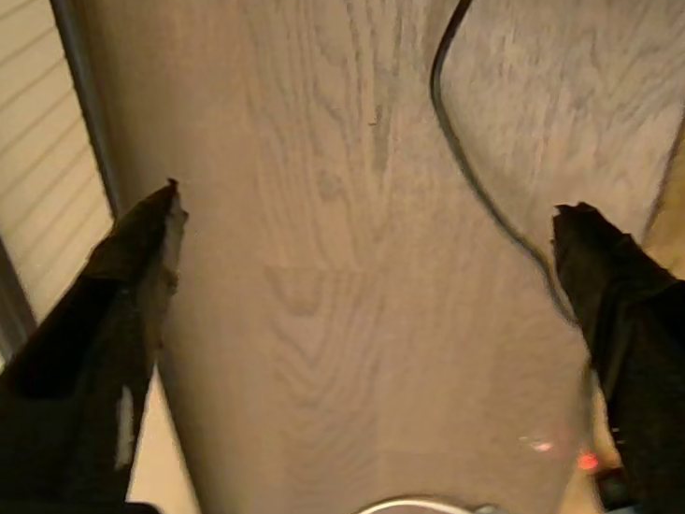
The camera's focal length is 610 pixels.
farther item, the surface at x=563, y=160 vs the surface at x=490, y=478	surface at x=490, y=478
farther item, the surface at x=384, y=34 vs the surface at x=520, y=502	surface at x=520, y=502
farther item, the surface at x=384, y=495 vs the surface at x=298, y=377	surface at x=384, y=495
range to the surface at x=462, y=477 (inches)	31.1
the surface at x=298, y=377 to the surface at x=490, y=478 dist (inches)	11.4
